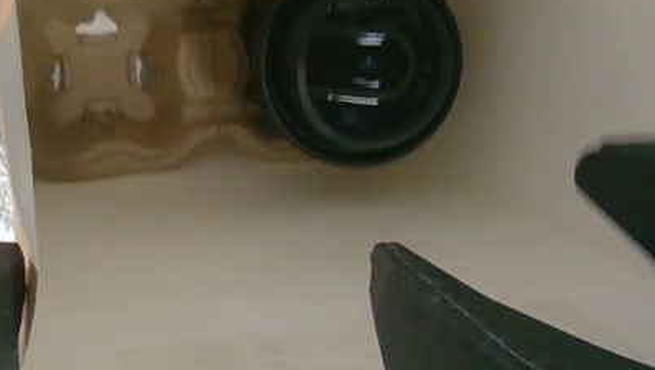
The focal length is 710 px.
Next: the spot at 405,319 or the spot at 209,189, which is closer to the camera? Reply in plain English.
Depth-wise, of the spot at 405,319 and the spot at 209,189, the nearer is the spot at 405,319.
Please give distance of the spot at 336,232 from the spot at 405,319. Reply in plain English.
The segment joining the spot at 336,232 and the spot at 405,319 has a length of 161 millimetres.
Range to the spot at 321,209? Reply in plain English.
The z-distance from the camera to the spot at 321,209 is 308 millimetres.
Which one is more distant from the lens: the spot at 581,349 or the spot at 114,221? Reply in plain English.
Seen from the camera, of the spot at 581,349 and the spot at 114,221 the further one is the spot at 114,221.
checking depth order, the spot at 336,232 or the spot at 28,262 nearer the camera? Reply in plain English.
Of the spot at 336,232 and the spot at 28,262, the one in front from the camera's view is the spot at 28,262.
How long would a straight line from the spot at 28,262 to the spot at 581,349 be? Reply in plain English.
The 3D distance between the spot at 28,262 and the spot at 581,349 comes to 106 millimetres.
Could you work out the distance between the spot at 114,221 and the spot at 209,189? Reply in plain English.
The actual distance between the spot at 114,221 and the spot at 209,189 is close to 52 millimetres.
